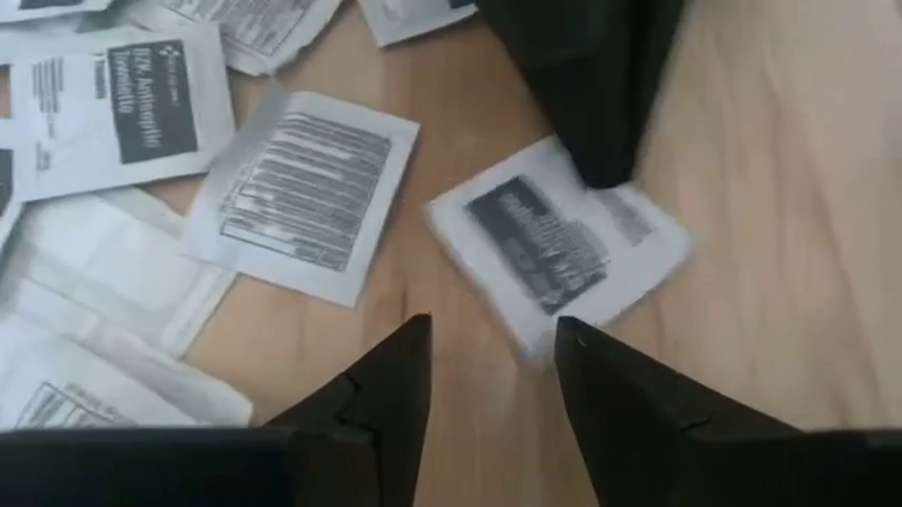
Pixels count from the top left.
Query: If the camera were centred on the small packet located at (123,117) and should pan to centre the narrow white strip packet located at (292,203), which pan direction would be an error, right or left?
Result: left
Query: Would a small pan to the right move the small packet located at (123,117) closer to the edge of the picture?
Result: yes
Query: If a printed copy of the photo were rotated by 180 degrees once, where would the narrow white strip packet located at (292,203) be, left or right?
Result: right
